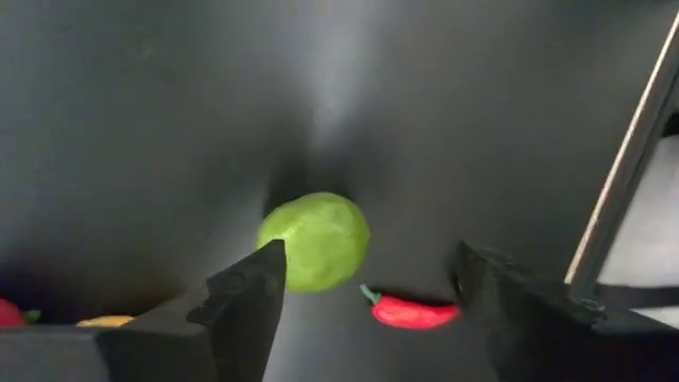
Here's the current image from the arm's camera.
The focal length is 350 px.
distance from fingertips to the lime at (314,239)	0.04 meters.
